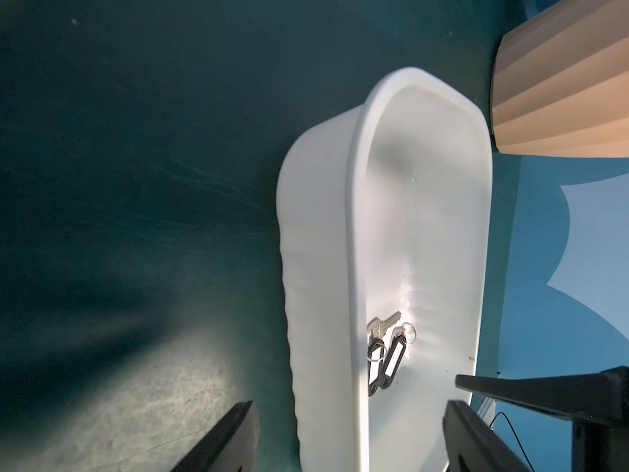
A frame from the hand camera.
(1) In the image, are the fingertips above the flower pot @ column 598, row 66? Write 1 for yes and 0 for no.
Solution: 0
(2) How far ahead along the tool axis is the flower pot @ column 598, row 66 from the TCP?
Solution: 25.2 cm
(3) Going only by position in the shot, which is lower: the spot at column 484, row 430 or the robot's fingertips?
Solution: the spot at column 484, row 430
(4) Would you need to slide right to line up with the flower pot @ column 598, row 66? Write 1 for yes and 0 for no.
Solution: 1
